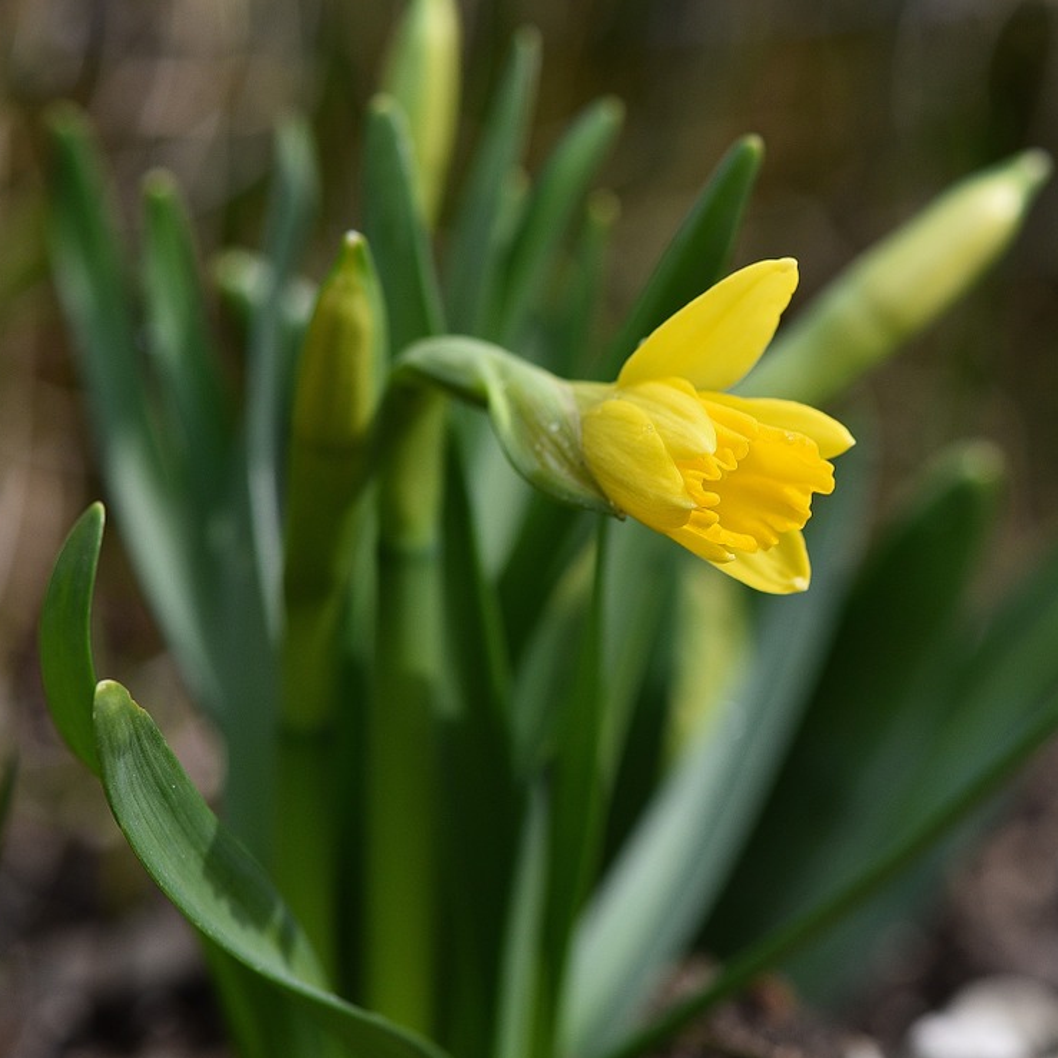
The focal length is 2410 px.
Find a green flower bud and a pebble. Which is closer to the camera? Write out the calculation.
Green flower bud: pixel (902, 285), depth ≈ 30.3 cm
Pebble: pixel (988, 1030), depth ≈ 33.6 cm
Depths: 30.3 < 33.6
Closer: green flower bud
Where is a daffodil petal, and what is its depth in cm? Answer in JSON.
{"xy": [717, 329], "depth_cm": 25.4}
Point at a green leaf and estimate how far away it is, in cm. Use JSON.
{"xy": [709, 802], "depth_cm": 33.4}
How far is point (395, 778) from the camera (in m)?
0.28
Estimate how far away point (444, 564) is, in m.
0.27
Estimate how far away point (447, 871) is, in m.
0.29
